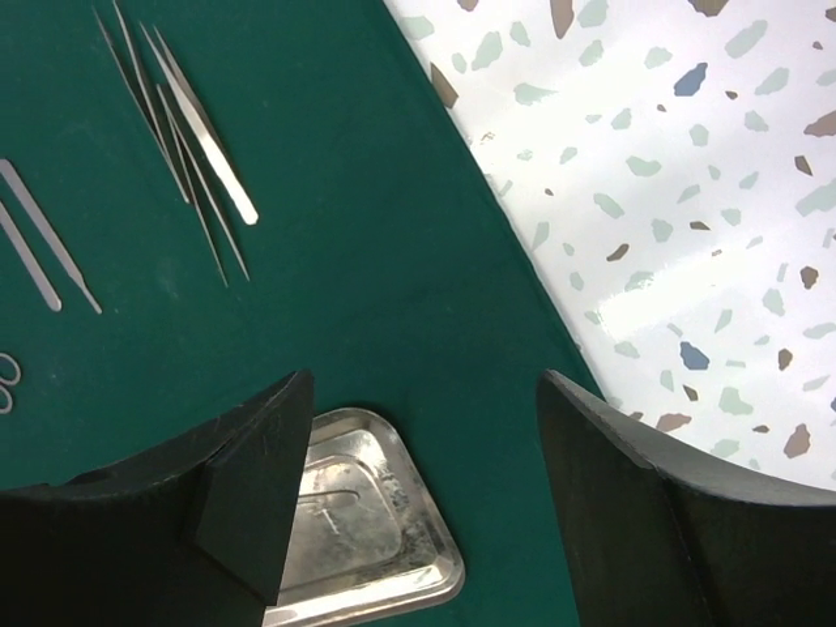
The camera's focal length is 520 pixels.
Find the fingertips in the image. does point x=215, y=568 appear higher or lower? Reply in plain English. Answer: In the image, point x=215, y=568 appears lower than the fingertips.
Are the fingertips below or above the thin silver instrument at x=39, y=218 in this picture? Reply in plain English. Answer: In the picture, the fingertips are below the thin silver instrument at x=39, y=218.
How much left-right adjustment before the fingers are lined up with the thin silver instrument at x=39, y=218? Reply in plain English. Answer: Estimate: 28.2 cm left.
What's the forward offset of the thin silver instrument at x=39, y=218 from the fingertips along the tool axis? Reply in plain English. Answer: 21.1 cm ahead.
